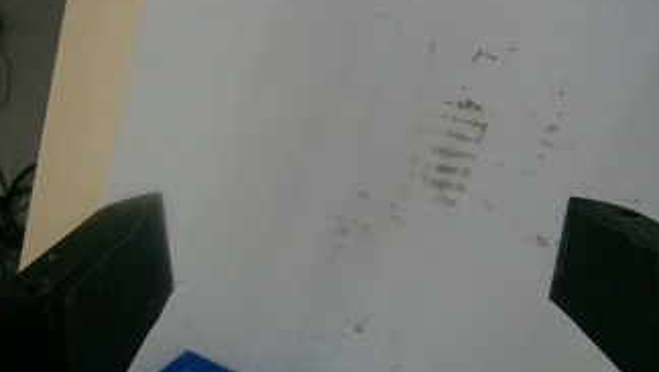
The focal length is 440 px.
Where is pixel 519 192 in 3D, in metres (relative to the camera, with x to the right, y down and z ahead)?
(0.127, 0.004, 0.298)

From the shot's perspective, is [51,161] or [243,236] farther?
[51,161]

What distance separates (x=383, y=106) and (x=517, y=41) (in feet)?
0.31

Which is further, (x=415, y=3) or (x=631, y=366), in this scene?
(x=415, y=3)

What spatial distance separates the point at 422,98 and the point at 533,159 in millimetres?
84

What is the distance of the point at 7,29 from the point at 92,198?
43.56 inches

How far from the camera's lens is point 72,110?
388 millimetres

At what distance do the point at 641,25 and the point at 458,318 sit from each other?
21.9cm

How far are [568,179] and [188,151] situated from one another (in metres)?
0.28

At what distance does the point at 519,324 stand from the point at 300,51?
248 millimetres

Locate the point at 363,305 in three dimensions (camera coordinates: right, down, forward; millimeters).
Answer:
(25, 90, 330)

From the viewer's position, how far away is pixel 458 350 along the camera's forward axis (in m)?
0.32

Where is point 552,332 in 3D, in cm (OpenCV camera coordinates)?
(15.2, 10.0, 30.1)

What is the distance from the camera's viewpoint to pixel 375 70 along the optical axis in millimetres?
314

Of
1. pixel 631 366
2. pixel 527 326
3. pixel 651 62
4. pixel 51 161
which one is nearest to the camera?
pixel 631 366

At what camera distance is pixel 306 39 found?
0.32 m

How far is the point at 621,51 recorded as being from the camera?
0.913 feet

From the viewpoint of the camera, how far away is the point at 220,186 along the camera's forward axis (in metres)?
0.35

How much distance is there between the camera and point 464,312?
0.31m

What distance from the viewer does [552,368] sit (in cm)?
30.3

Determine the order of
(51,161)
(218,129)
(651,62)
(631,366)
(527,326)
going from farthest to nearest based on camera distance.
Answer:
(51,161), (218,129), (527,326), (651,62), (631,366)

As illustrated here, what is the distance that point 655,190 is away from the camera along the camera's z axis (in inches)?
11.02

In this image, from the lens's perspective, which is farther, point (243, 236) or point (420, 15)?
point (243, 236)
